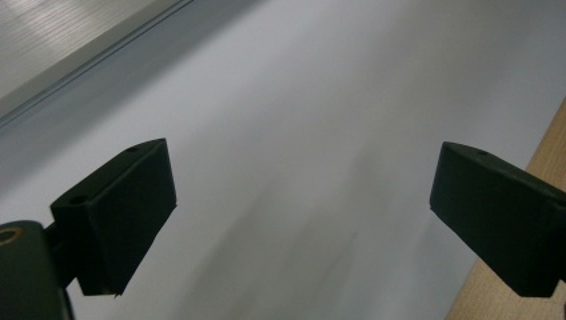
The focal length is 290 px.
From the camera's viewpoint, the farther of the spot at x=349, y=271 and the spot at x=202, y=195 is the spot at x=202, y=195.
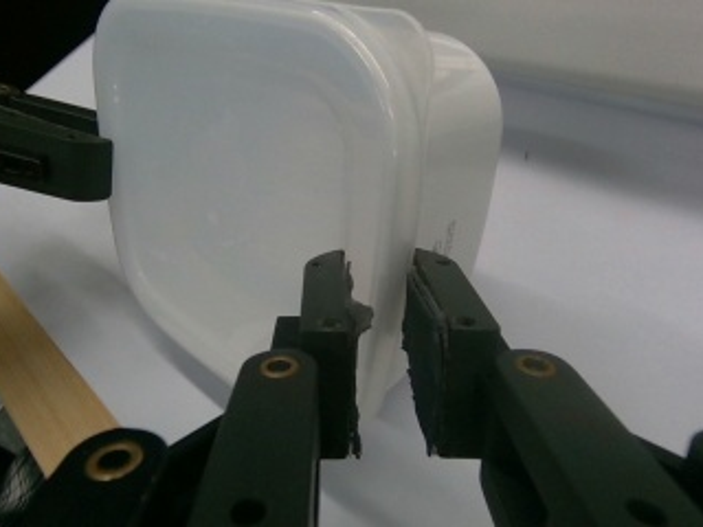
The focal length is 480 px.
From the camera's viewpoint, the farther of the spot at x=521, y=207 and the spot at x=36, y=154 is the spot at x=521, y=207.
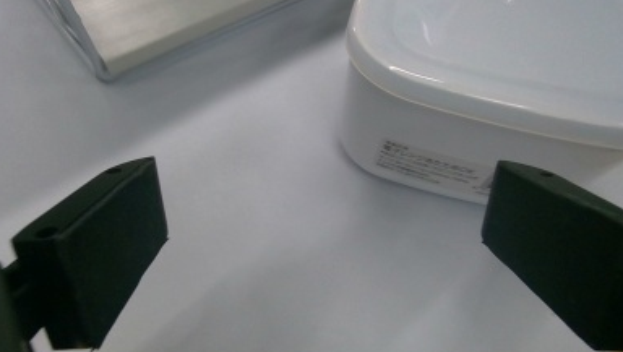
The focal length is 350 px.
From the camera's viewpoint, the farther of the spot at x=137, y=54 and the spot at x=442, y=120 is the spot at x=137, y=54.
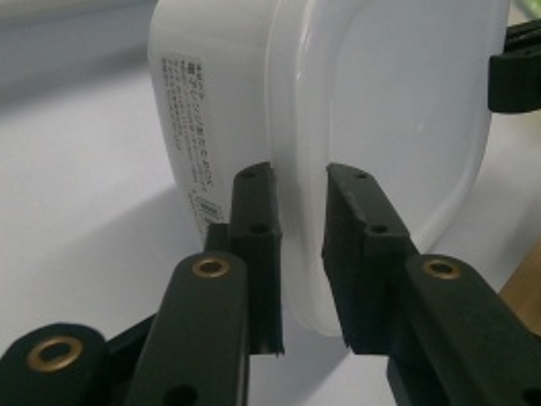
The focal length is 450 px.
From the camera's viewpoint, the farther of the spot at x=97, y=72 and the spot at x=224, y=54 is the spot at x=97, y=72.
